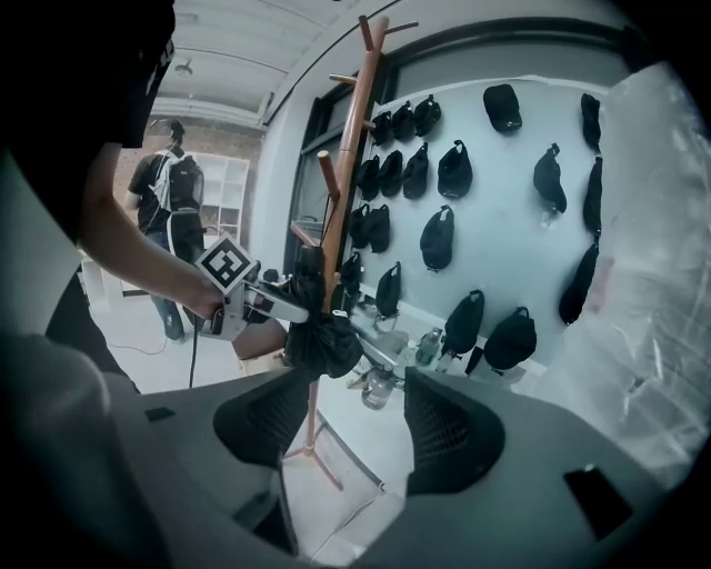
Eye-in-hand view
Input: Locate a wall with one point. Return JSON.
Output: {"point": [496, 211]}
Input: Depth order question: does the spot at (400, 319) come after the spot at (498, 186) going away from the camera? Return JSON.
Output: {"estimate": true}
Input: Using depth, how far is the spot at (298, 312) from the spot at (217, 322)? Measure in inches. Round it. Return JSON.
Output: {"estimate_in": 5}
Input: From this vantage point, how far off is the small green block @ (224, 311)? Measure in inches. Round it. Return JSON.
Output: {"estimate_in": null}
